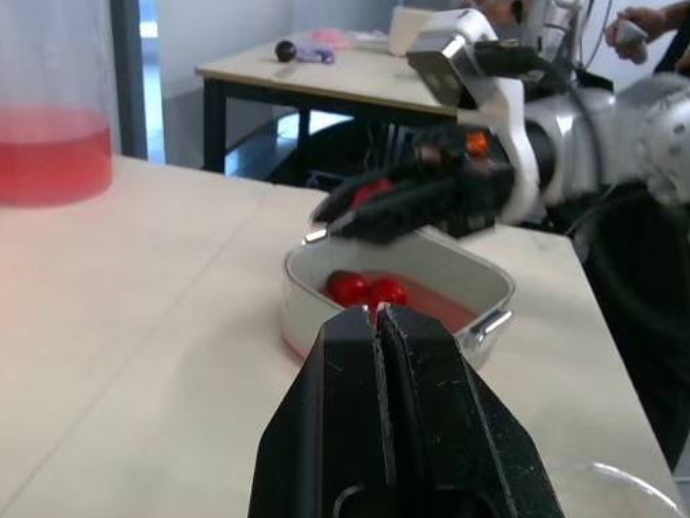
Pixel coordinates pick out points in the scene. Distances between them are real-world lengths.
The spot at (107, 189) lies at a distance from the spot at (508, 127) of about 52.7 centimetres.
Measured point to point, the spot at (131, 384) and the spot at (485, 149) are 27.6 centimetres apart.
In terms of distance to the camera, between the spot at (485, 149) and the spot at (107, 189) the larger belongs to the spot at (107, 189).
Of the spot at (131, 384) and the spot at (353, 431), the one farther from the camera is the spot at (131, 384).
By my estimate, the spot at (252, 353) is 40.5 centimetres from the camera.
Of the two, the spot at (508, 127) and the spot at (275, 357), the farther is the spot at (275, 357).
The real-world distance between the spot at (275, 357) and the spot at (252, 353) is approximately 1.8 centimetres.
